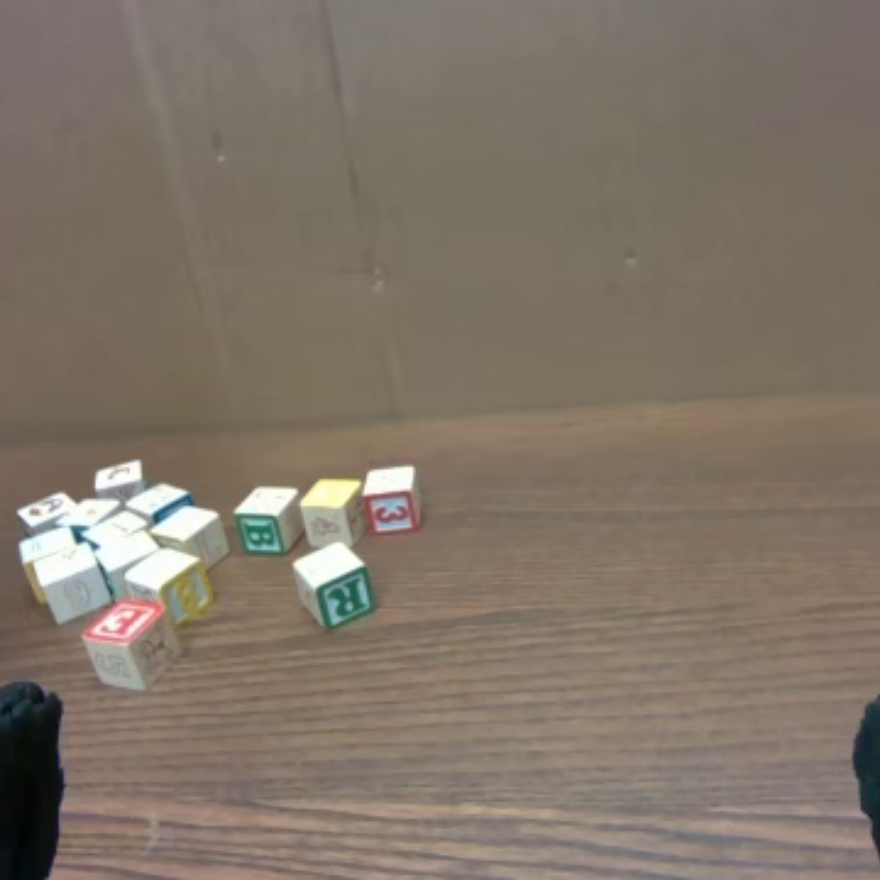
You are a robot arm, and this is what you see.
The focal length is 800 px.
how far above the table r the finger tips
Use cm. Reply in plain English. The tips are 18.5cm up.
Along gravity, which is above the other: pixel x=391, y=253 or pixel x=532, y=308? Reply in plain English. It's pixel x=391, y=253.
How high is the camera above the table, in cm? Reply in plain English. The camera is at 25.7cm.
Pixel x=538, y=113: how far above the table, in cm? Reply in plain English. It's 22.0cm up.
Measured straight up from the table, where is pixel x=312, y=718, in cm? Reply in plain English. It's 0.0cm up.
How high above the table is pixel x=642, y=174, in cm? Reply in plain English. Its height is 17.2cm.
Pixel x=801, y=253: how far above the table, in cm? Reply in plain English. It's 10.6cm up.
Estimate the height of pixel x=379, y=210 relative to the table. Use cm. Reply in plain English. It's 16.7cm up.
